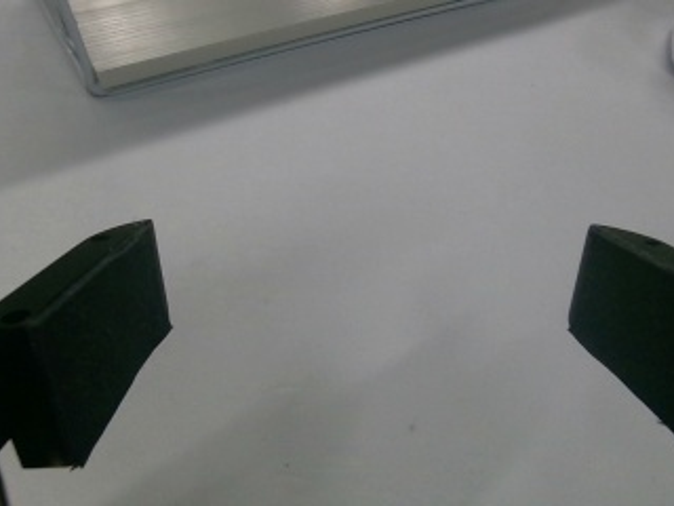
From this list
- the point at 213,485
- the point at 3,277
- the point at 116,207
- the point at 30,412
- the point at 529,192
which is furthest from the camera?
the point at 529,192

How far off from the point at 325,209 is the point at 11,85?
0.175 meters

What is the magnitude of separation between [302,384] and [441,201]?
10.3 centimetres

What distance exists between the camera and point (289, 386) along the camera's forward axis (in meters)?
0.139

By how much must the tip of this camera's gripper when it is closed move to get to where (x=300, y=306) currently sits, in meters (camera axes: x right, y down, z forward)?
(-0.023, 0.012, 0.045)

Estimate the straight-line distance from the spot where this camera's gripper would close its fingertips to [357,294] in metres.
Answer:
0.051

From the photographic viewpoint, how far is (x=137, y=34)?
23.7cm

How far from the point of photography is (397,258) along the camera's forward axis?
17.6cm

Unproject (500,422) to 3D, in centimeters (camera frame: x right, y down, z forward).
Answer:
(4.9, 5.1, 13.8)

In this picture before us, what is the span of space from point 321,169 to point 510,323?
4.04 inches

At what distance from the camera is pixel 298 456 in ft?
0.414

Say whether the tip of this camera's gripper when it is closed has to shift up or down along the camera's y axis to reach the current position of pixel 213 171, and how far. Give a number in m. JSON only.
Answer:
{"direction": "up", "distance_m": 0.042}

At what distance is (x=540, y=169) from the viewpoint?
0.723 ft

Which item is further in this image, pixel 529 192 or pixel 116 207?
pixel 529 192

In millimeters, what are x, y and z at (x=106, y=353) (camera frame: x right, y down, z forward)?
(-39, 17, 76)

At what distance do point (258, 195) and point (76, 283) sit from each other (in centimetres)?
12.4

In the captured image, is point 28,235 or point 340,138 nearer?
point 28,235

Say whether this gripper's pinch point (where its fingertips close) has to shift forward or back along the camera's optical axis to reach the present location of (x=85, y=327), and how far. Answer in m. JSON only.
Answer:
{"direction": "back", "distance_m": 0.042}

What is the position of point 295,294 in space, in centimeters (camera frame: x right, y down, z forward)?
(-1.4, 1.4, 16.1)

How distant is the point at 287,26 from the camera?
0.257 metres

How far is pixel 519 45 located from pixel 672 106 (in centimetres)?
9.9

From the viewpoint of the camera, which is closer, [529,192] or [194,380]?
[194,380]

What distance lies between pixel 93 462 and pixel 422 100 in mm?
221

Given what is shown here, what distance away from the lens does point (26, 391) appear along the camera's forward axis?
0.062m

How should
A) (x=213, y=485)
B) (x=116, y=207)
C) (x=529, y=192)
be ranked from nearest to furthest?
(x=213, y=485) → (x=116, y=207) → (x=529, y=192)

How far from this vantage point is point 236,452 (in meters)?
0.126

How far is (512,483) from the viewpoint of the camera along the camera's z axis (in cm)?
12.7
